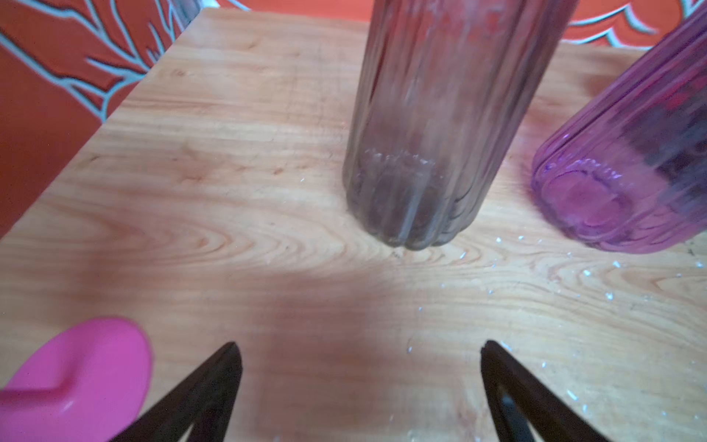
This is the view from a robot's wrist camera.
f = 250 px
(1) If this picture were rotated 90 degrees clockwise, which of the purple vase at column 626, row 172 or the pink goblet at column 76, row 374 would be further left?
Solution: The pink goblet.
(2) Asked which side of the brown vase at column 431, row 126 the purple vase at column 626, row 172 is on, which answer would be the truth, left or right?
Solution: Right.
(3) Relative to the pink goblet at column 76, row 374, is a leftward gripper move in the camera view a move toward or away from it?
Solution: Toward.
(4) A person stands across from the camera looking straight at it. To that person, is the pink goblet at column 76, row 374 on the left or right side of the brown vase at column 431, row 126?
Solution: Right.
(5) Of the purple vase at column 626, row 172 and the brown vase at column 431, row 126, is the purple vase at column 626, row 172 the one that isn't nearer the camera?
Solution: Yes.
